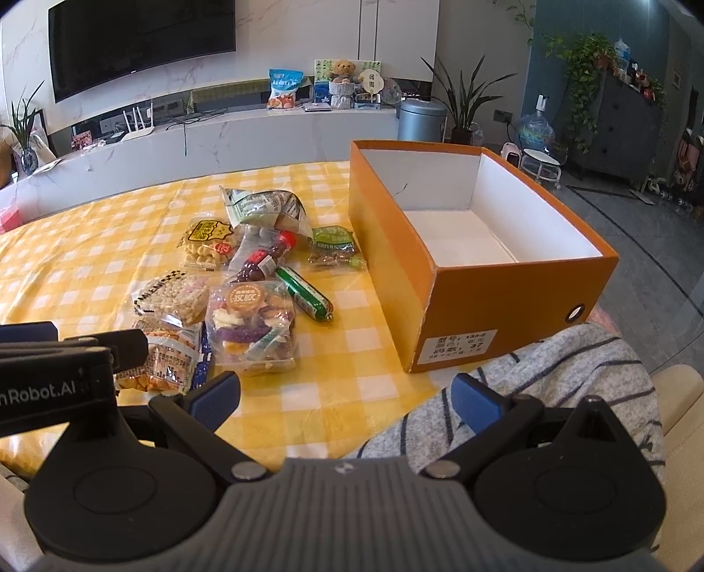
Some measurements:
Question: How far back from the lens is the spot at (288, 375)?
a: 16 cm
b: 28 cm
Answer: b

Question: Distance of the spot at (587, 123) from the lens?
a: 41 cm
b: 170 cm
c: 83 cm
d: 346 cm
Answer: b

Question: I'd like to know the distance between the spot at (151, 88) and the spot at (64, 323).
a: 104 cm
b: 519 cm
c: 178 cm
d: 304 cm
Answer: c

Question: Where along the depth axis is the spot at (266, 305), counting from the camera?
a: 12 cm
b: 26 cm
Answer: b

